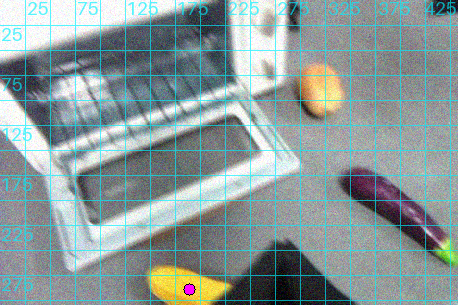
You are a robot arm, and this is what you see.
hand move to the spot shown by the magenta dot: 99 mm left; 190 mm down; 244 mm forward.
